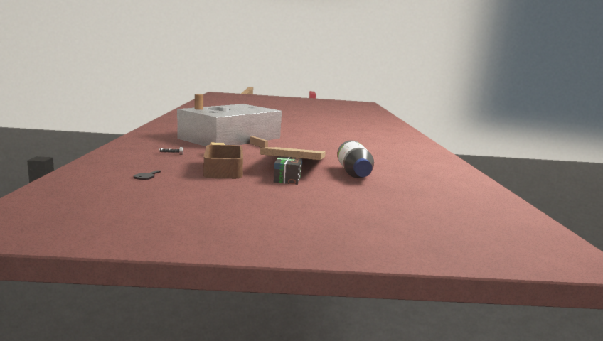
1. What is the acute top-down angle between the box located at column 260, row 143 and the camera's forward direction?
43°
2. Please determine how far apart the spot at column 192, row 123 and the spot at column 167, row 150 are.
129 millimeters
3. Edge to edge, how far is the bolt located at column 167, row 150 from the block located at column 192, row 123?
80 millimeters
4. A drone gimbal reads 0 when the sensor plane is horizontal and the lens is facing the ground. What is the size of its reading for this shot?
75°
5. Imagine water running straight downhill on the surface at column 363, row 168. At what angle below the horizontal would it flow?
90°
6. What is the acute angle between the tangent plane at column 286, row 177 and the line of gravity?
0°
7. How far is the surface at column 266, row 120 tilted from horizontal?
90°
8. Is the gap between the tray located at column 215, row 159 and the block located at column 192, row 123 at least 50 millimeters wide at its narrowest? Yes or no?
Yes
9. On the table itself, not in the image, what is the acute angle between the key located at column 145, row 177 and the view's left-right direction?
68°
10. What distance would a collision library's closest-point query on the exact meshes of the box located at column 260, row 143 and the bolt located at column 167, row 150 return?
177 millimeters
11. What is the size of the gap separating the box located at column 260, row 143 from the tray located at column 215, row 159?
140 millimeters
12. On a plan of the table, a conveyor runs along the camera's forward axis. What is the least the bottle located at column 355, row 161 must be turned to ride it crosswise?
84°
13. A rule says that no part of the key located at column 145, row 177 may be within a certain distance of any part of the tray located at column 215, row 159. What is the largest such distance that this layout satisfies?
72 millimeters
